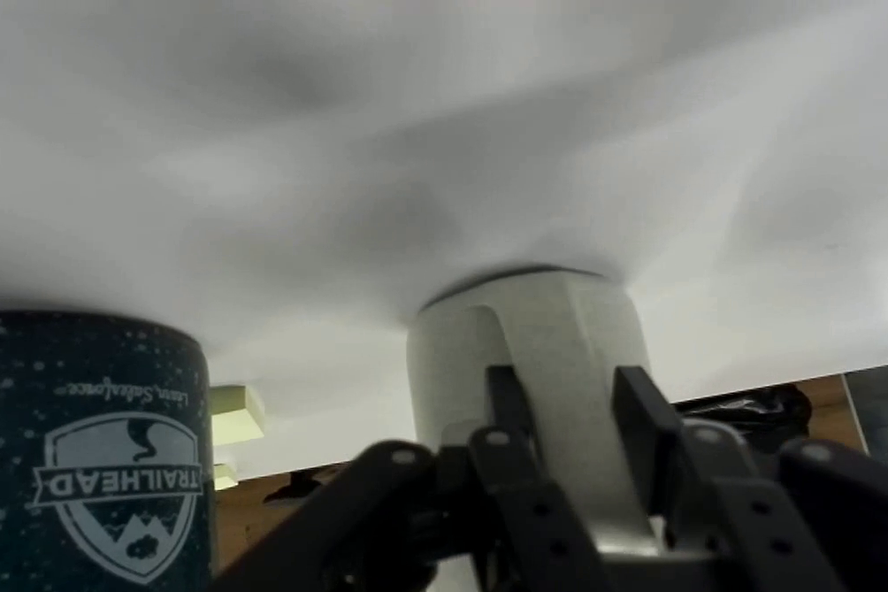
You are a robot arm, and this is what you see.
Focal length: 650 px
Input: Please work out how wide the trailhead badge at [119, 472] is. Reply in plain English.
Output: roughly 0.040 m
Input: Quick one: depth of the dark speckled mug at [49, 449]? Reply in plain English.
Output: Roughly 0.155 m.
